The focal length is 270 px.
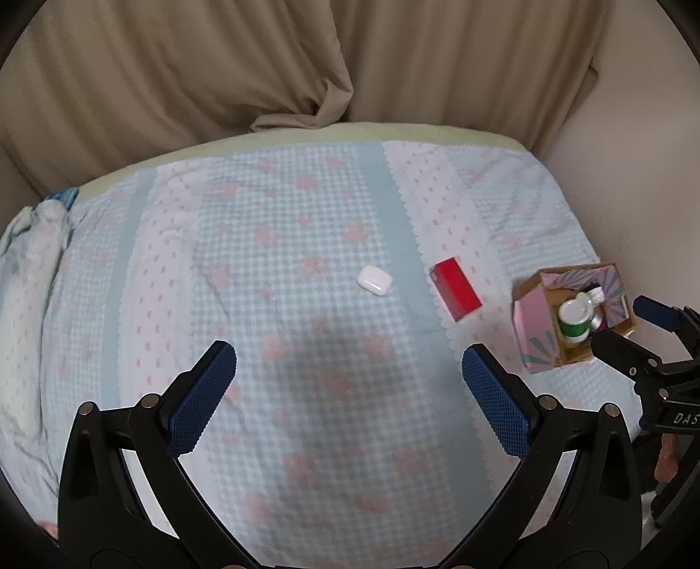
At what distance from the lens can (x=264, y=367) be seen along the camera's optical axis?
389 mm

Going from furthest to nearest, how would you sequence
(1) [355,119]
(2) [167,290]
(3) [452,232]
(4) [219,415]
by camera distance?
(1) [355,119], (3) [452,232], (2) [167,290], (4) [219,415]

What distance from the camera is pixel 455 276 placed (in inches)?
18.06

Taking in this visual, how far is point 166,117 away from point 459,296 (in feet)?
2.897

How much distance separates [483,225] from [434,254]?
0.165 meters

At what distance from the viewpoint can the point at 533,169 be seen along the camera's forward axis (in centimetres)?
68.2

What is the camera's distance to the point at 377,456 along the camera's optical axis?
335mm

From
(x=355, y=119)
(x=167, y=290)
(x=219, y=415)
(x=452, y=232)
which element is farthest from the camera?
(x=355, y=119)

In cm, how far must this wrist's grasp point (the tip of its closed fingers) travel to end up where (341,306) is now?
32.5

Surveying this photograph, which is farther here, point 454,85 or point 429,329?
point 454,85

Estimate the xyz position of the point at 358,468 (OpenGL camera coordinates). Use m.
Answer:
(0.012, -0.297, -0.324)

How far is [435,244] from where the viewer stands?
0.532m

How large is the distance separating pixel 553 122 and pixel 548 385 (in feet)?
2.947

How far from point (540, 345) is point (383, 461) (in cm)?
33.8

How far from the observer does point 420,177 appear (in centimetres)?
61.5

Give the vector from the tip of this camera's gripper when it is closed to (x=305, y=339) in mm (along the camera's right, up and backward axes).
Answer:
(-72, -78, -288)

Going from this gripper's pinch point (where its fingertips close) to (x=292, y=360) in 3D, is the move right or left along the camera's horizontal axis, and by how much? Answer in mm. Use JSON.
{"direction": "left", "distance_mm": 90}

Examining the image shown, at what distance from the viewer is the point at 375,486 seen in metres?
0.308

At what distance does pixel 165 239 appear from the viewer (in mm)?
476

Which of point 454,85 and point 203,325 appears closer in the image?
point 203,325

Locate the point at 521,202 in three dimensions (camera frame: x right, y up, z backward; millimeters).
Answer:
(470, 183, -617)

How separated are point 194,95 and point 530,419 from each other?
89.0cm

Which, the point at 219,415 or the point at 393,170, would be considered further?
the point at 393,170

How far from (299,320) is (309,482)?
26.6cm

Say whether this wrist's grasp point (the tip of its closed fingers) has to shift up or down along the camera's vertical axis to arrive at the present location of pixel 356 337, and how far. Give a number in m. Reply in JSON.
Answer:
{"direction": "down", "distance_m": 0.076}

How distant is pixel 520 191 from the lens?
63.7 centimetres

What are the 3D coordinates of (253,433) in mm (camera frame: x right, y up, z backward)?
(-146, -249, -334)
